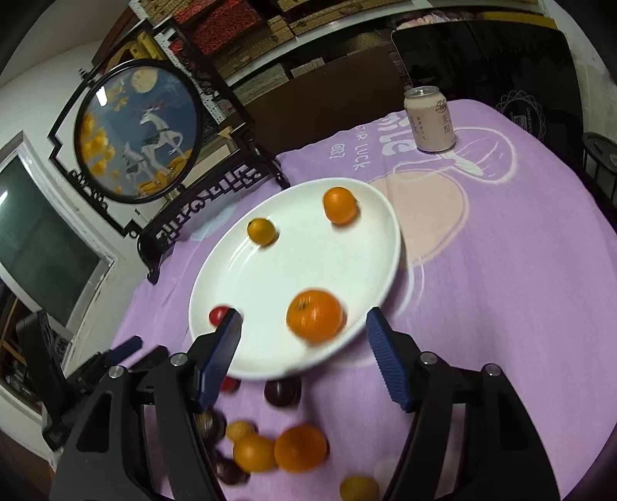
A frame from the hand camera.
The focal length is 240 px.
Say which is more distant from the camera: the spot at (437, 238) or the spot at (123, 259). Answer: The spot at (123, 259)
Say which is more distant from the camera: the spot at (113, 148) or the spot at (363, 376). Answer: The spot at (113, 148)
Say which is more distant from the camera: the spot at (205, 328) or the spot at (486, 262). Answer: The spot at (205, 328)
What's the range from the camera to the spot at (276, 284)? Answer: ~0.261 m
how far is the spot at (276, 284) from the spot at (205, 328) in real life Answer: ~0.097 m
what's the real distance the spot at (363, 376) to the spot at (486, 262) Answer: ~0.137 m
